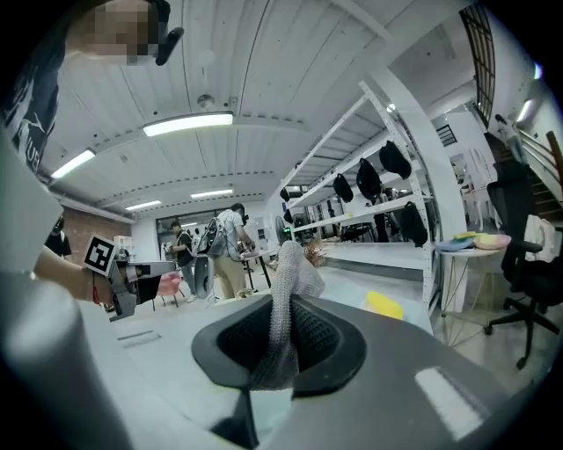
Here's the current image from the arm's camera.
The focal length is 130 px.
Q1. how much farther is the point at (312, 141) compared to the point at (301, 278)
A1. About 90.4 inches

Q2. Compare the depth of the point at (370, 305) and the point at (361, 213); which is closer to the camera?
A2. The point at (370, 305)

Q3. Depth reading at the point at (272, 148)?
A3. About 109.5 inches

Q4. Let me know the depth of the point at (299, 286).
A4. About 4.4 inches

